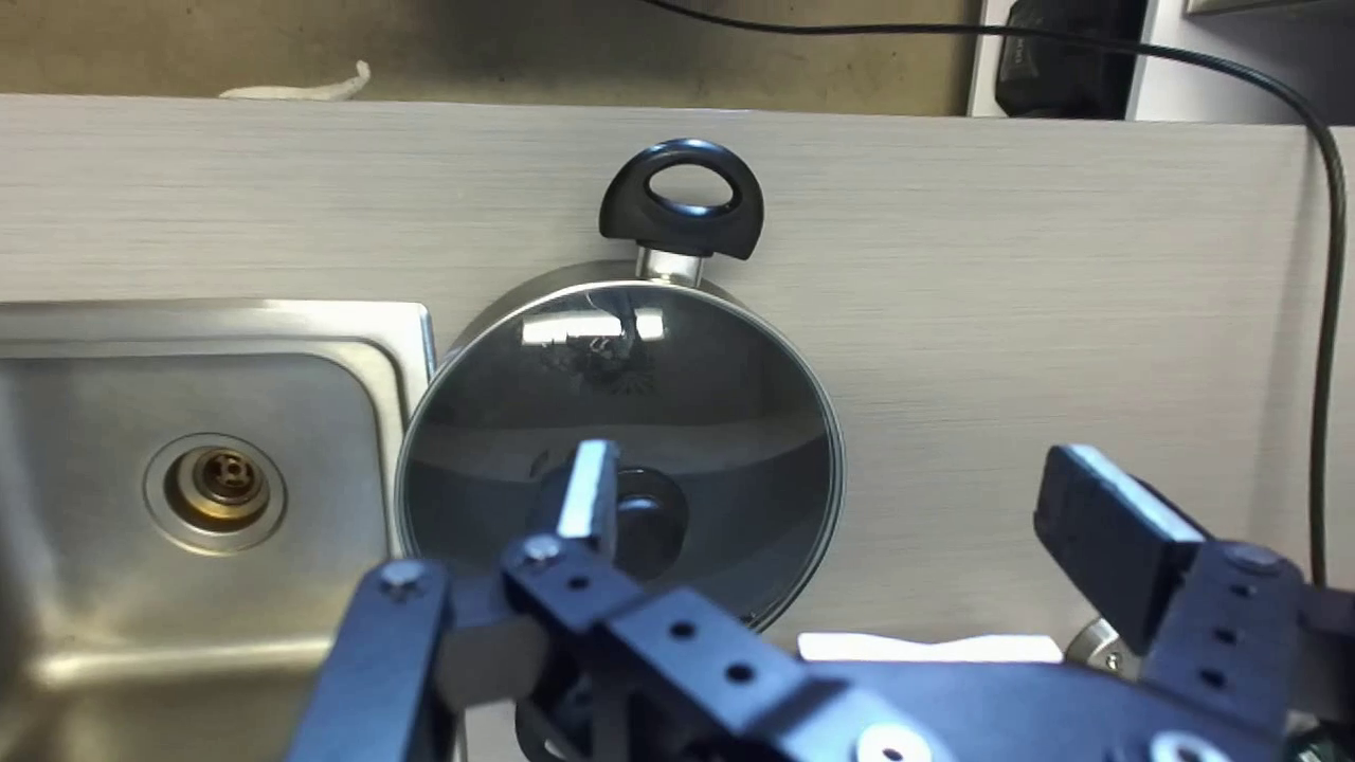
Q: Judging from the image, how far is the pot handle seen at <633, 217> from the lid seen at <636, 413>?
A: Straight line: 112 mm.
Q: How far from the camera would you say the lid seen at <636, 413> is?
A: Roughly 441 mm from the viewpoint.
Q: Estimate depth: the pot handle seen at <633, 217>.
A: 393 mm.
